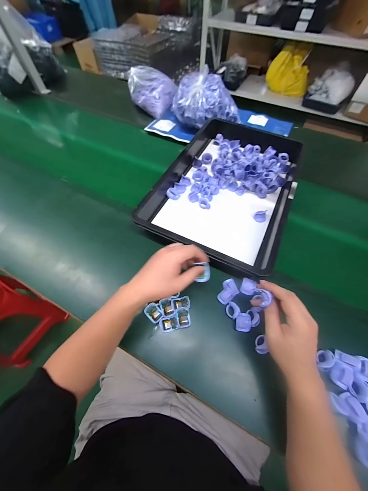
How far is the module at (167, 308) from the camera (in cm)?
43.4
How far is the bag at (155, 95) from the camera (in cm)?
86.2
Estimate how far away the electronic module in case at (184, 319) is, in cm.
42.2
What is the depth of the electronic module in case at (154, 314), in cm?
42.8
